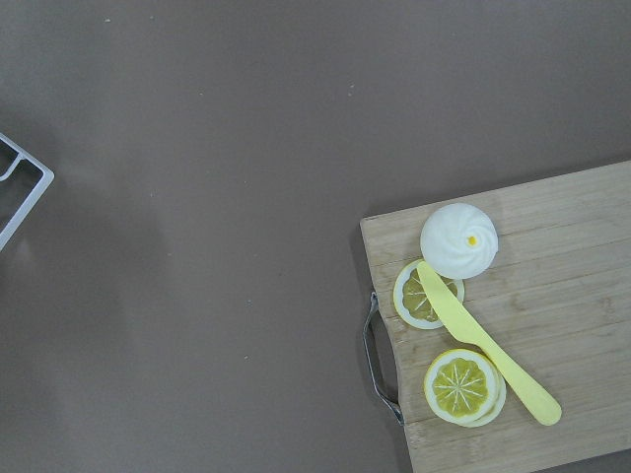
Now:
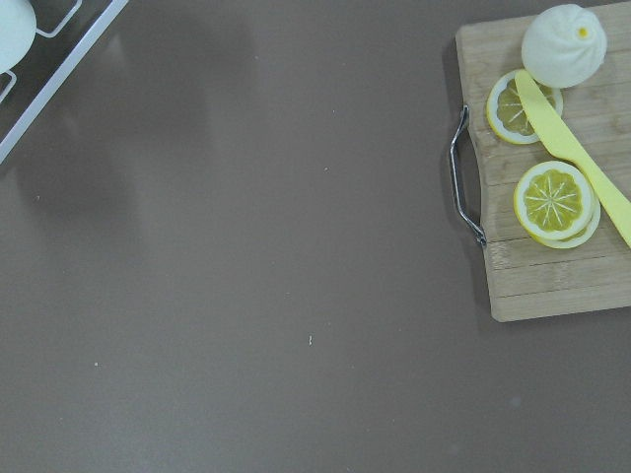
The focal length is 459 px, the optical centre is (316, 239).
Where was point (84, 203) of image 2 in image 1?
[6, 409]
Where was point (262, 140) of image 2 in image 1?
[181, 334]
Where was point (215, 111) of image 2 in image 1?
[132, 309]
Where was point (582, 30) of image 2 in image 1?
[471, 238]
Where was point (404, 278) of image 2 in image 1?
[331, 456]
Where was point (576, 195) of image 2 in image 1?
[481, 380]
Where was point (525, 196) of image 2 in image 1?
[434, 385]
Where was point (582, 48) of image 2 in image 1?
[472, 255]
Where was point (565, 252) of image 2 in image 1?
[477, 428]
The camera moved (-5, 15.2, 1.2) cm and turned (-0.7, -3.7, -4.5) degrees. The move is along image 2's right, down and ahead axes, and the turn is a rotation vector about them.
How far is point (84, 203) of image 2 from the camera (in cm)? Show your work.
Same point in image 1: (6, 409)
Lens distortion: small
Without the rotation = (6, 409) rotated by (0.7, 3.7, 4.5) degrees = (37, 373)
Shift in y = 373 − 203 = 170 px
Pixels from centre = 373 − 239 = 134 px
Depth = (focal length × move down − pixels from centre × move ahead) ÷ shift = (459 × 15.2 − 134 × 1.2) ÷ 170 = (6976.8 − 160.8) ÷ 170 = 6816 ÷ 170 = 40.1 cm
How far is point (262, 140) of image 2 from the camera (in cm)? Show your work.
Same point in image 1: (181, 334)
Lens distortion: small
Without the rotation = (181, 334) rotated by (0.7, 3.7, 4.5) degrees = (206, 317)
Shift in y = 317 − 140 = 177 px
Pixels from centre = 317 − 239 = 78 px
Depth = (focal length × move down − pixels from centre × move ahead) ÷ shift = (459 × 15.2 − 78 × 1.2) ÷ 177 = (6976.8 − 93.6) ÷ 177 = 6883.2 ÷ 177 = 38.9 cm
